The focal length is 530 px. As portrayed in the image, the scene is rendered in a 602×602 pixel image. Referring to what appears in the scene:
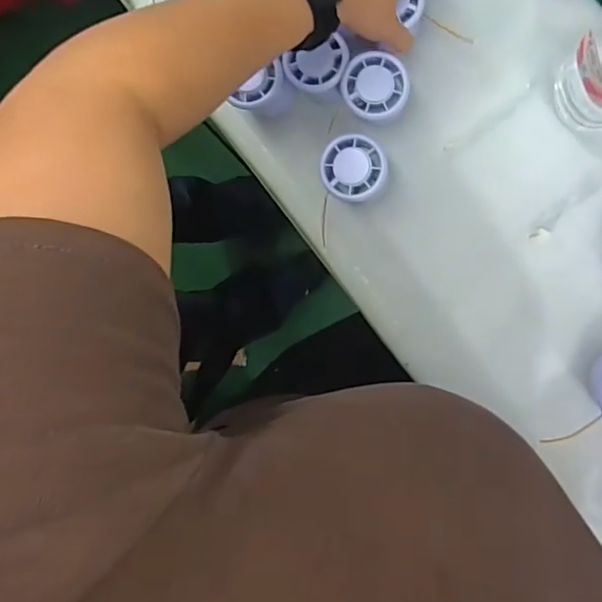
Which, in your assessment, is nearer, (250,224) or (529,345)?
(529,345)

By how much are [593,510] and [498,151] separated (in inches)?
12.31

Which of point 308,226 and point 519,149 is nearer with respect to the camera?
point 519,149

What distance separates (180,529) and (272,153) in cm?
42.2

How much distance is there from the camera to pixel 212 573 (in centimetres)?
12.3

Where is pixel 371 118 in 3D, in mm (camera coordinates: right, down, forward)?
(59, -154, 425)

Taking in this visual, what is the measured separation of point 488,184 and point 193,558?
407mm

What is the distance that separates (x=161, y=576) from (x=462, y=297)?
0.402 metres

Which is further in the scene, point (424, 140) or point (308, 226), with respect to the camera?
point (308, 226)

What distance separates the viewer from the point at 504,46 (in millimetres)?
430

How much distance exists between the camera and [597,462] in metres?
0.447

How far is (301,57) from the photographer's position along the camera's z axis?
0.430 metres

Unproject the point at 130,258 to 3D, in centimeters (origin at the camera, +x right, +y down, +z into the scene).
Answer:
(-5.1, -1.5, 17.7)

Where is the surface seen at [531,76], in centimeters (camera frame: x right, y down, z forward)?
(20.6, -20.0, 42.4)

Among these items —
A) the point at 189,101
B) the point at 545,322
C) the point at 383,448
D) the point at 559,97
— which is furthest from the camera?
the point at 545,322

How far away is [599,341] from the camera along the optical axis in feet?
1.449

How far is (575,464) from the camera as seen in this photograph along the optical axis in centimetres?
44.5

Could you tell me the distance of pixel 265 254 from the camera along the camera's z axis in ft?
3.563

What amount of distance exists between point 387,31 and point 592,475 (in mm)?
406

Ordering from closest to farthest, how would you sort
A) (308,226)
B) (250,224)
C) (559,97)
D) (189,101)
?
(189,101) < (559,97) < (308,226) < (250,224)

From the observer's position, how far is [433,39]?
0.445m

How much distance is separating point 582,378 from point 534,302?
0.242 feet

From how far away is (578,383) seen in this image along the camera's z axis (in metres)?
0.443
